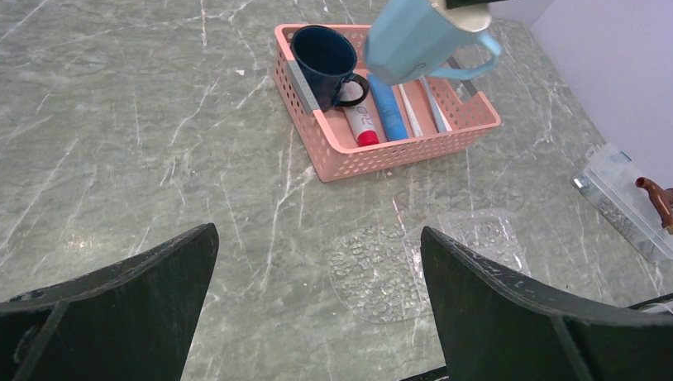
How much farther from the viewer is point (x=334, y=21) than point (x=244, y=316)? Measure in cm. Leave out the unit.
29.8

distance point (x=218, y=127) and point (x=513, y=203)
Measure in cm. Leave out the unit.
46.6

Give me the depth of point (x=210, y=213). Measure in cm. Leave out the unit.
39.6

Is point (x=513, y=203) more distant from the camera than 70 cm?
No

